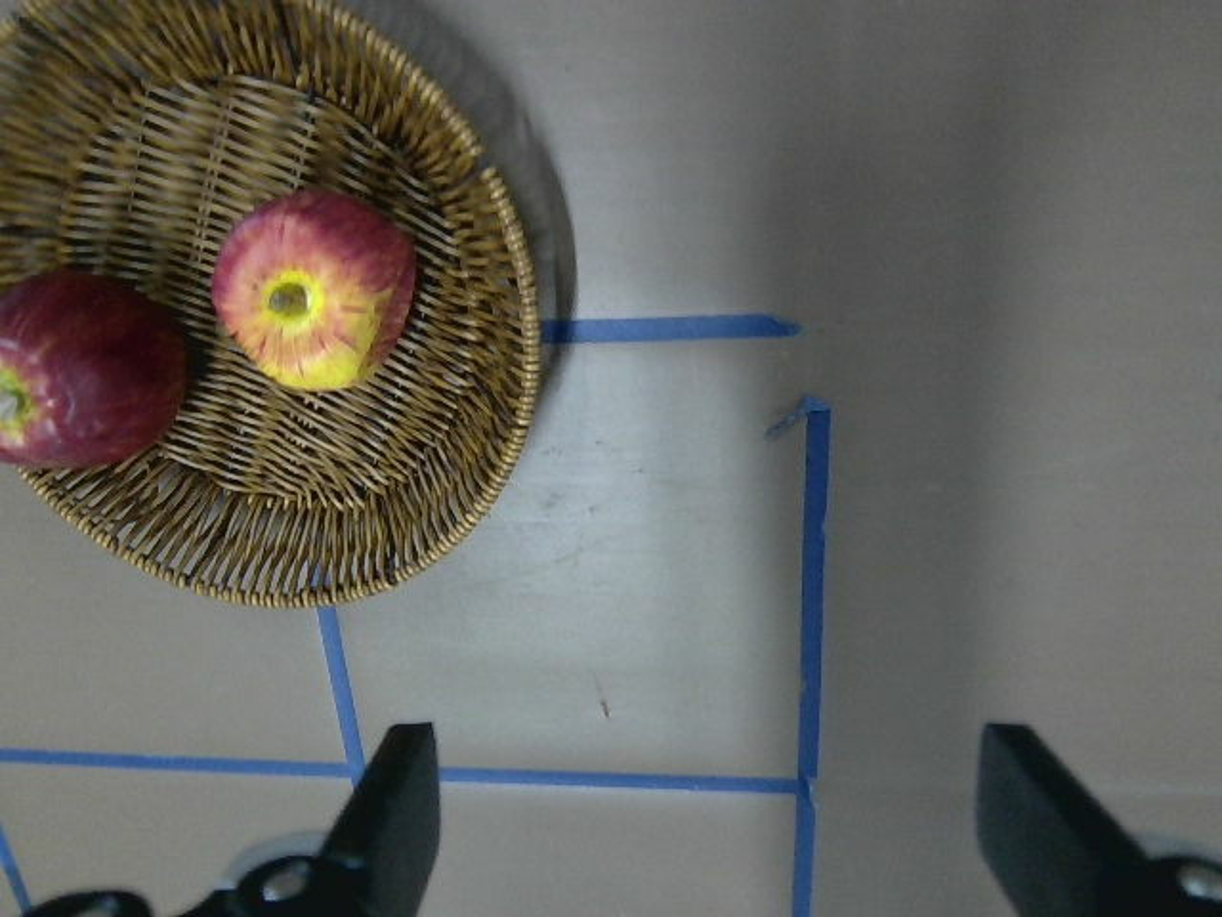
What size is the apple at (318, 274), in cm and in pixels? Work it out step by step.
True size ~ 7.0 cm
Edges: (269, 374), (356, 200)
Apparent size = sqrt((356 - 269)**2 + (374 - 200)**2) = 195 px
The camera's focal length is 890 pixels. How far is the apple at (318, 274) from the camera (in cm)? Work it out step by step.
Distance = focal length * true size / apparent size = 890 * 7.0 / 195 = 31.9 cm
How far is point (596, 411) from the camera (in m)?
0.387
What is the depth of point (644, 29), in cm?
33.0
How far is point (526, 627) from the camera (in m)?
0.432
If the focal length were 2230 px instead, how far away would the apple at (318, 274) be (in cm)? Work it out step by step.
Distance = focal length * true size / apparent size = 2230 * 7.0 / 195 = 80.1 cm
